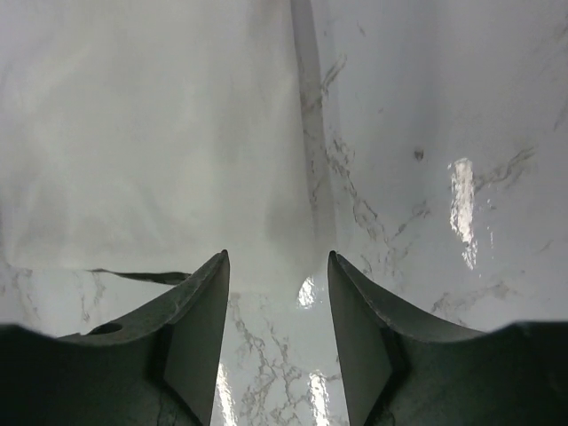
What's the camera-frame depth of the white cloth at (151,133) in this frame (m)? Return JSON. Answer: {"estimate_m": 0.208}
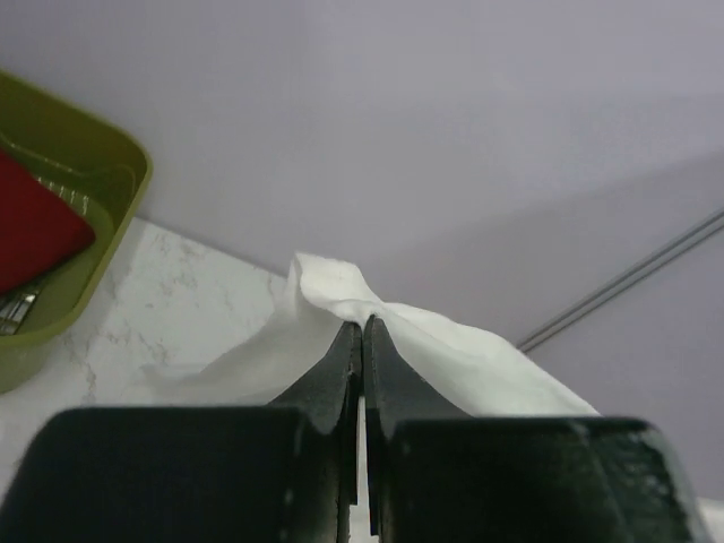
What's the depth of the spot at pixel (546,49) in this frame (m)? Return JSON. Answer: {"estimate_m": 0.613}
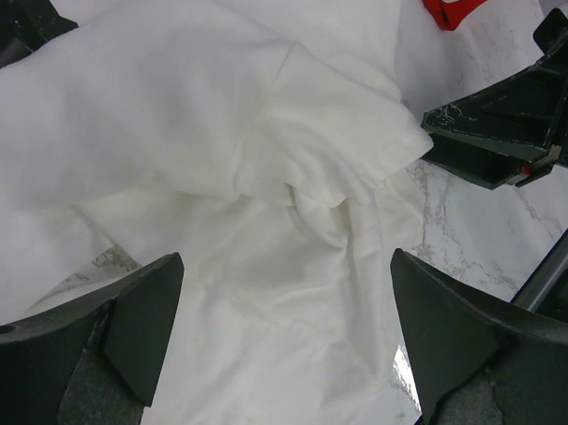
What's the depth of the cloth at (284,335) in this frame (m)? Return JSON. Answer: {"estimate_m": 0.258}
